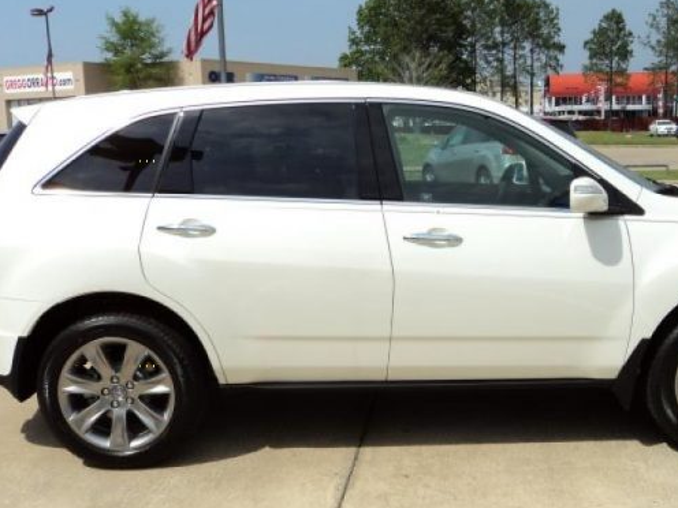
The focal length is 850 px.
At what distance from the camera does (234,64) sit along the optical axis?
60.4 meters

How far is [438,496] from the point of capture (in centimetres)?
372

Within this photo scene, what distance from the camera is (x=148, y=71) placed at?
59.6 m

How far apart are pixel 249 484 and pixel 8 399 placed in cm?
212

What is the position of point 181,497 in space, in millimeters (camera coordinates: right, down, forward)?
(-713, 1107, 3859)

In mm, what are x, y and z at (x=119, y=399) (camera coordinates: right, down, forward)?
(-1046, 700, 4128)

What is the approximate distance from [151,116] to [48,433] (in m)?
1.86

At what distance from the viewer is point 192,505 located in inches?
148

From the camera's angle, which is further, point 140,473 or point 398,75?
point 398,75

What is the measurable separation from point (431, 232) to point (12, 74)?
7385 cm

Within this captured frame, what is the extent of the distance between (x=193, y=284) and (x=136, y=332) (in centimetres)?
36

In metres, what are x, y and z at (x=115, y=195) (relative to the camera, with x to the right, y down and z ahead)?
(-1.04, -0.27, 4.10)

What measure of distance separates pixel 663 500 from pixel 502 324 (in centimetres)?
106

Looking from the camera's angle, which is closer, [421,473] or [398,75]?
[421,473]

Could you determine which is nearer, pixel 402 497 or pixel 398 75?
pixel 402 497

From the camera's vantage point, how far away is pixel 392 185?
4034mm

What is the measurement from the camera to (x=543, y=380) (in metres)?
4.03

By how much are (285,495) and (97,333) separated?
1159mm

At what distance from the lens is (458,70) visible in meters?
79.4

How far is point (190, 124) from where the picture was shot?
165 inches

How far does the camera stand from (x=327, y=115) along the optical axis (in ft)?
13.6
